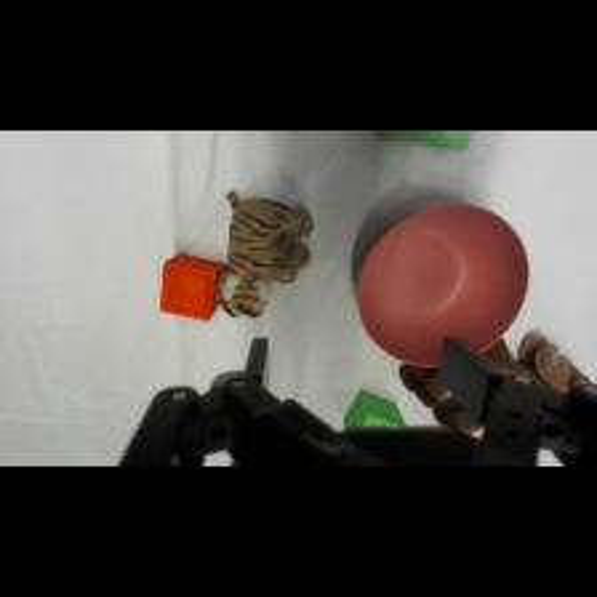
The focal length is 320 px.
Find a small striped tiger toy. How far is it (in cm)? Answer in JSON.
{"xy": [265, 246], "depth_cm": 32.8}
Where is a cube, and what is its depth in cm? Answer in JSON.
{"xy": [190, 286], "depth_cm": 35.1}
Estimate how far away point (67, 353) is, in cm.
43.0
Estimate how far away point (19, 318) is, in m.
0.41
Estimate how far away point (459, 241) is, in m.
0.37
